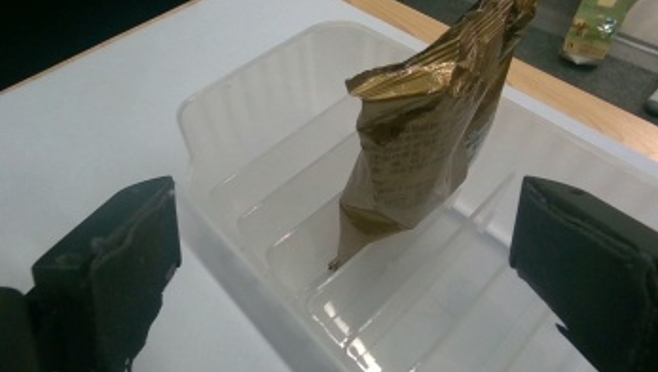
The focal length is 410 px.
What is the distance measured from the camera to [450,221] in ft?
0.893

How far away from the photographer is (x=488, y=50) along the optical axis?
0.122m

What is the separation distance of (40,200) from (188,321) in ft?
0.513

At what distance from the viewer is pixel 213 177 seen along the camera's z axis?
0.828ft

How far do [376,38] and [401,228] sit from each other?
5.23 inches

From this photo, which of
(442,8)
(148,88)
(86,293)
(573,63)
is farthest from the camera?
(442,8)

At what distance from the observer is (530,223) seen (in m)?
0.090

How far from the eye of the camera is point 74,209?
0.288 meters

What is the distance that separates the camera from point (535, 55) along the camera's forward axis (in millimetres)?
1375

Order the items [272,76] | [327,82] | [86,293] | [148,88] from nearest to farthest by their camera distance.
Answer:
[86,293] < [272,76] < [327,82] < [148,88]

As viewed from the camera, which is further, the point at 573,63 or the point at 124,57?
the point at 573,63

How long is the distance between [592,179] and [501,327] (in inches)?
3.72

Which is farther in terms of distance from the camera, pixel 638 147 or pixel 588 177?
pixel 638 147

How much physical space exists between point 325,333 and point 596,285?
0.584 feet

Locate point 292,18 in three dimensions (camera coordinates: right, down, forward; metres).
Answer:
(-0.038, -0.177, 0.429)

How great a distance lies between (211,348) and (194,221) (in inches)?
3.44

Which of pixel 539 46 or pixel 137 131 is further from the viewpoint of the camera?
pixel 539 46

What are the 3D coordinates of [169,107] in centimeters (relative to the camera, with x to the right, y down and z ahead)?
(-13.8, -6.8, 34.9)

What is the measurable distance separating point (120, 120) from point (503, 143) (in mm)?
297

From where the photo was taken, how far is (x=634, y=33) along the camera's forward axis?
1.353 meters

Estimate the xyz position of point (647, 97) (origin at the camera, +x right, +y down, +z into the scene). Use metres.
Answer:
(0.944, -0.262, 1.251)

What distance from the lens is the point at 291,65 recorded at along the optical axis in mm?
260

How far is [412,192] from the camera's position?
0.143 metres
